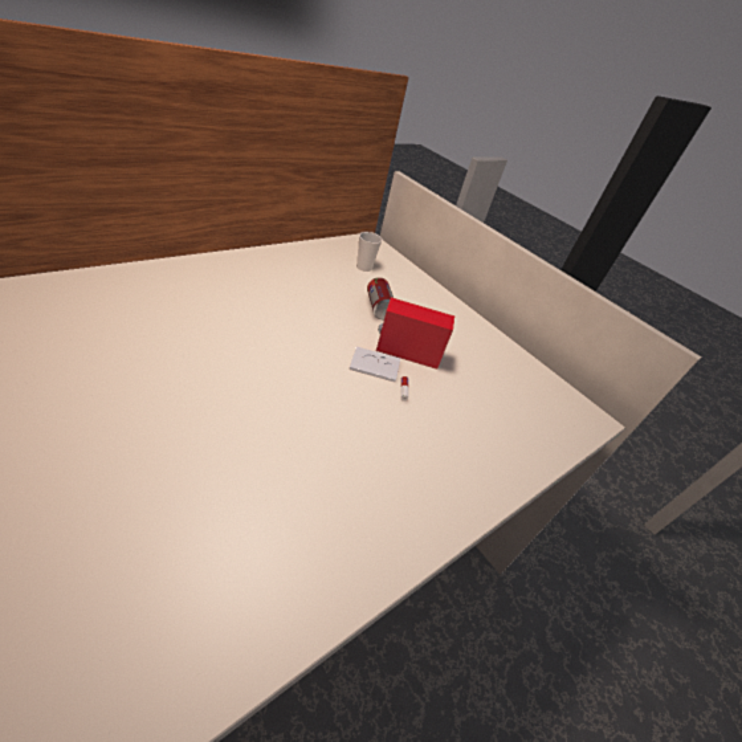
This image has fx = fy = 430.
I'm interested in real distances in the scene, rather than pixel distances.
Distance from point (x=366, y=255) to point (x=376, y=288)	7.5 inches
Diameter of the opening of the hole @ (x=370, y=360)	1.6 inches
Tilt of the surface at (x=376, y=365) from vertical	86 degrees
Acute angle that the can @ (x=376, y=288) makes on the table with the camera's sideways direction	80 degrees
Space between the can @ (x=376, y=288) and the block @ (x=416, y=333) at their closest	2.9 inches
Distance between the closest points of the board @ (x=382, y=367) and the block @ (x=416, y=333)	0.4 inches
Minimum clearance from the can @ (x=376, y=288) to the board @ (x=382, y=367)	5.7 inches
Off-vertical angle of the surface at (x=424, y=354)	0 degrees
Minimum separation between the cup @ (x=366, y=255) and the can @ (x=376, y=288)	5.2 inches
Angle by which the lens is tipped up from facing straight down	50 degrees
